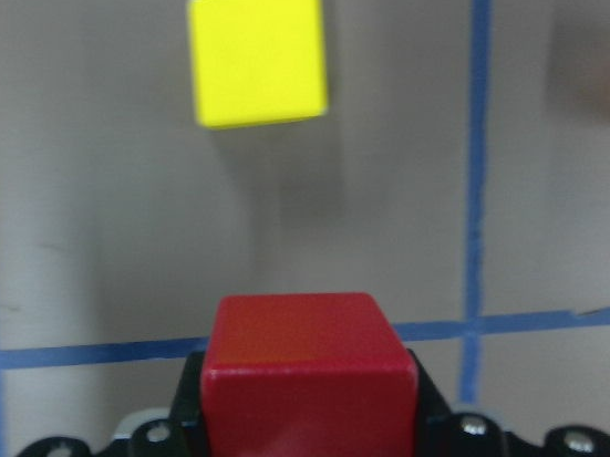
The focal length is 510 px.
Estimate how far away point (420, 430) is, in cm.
11.9
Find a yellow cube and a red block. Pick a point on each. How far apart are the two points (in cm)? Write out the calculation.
Yellow cube: at (257, 41), depth ~ 20.0 cm
Red block: at (311, 376), depth ~ 11.4 cm
Offset in the image plane ~ 10.0 cm
Depth offset = 20.0 - 11.4 = 8.6 cm
Straight-line distance = sqrt(offset in the image plane**2 + depth offset**2) = sqrt(10.0**2 + 8.6**2) = 13.2 cm
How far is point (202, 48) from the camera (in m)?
0.197
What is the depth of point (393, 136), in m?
0.223
